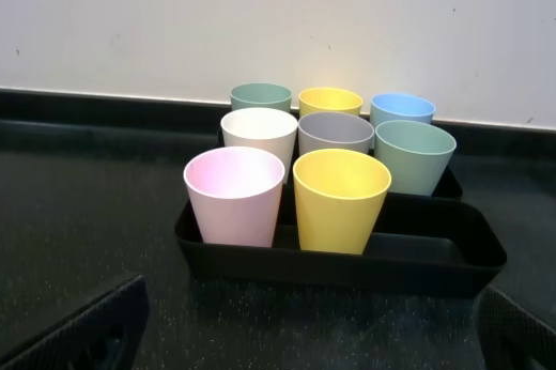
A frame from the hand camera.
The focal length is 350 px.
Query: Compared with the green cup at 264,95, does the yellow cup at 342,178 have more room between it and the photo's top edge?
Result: yes
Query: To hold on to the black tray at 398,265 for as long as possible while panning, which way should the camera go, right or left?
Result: right
